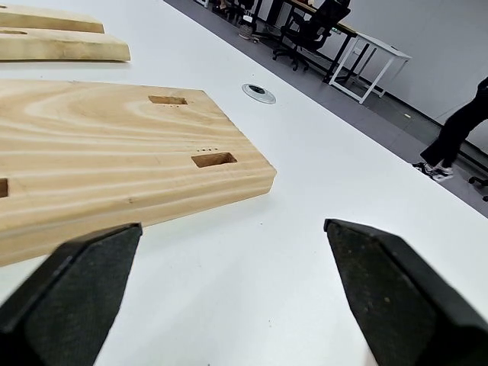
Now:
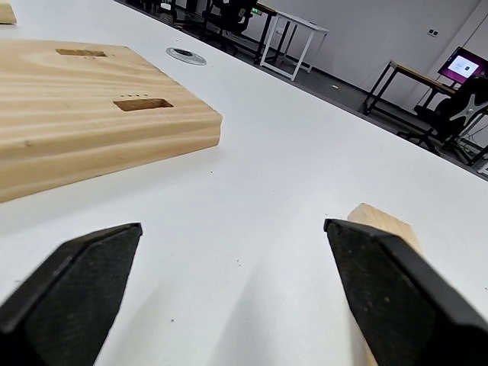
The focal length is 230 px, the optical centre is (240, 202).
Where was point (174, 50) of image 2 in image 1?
[249, 87]
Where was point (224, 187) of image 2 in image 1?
[269, 238]
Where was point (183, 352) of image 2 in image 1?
out of view
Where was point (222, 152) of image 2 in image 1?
[273, 200]
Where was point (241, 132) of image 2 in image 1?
[295, 178]
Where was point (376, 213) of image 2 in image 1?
hidden
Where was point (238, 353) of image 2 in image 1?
out of view
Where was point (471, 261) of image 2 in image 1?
out of view
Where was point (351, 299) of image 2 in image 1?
on the gripper
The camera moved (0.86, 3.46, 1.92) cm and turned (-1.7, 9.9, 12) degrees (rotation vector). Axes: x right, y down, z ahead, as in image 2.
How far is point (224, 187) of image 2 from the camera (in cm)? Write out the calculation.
In image 1: (269, 238)
Lens distortion: small
With the camera's turn undone = (269, 238) rotated by (1.7, -9.9, -12) degrees = (235, 228)
Shift in y = 228 − 187 = 41 px
Pixels from centre = 228 − 202 = 26 px
Depth = (focal length × move down − pixels from centre × move ahead) / shift = (230 × 3.46 − 26 × 1.92) / 41 = (795.8 − 49.92) / 41 = 745.88 / 41 = 18.2 cm
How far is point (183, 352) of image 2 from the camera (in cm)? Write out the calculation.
In image 1: out of view, so can't triangulate
Estimated depth ≈ 9.7 cm
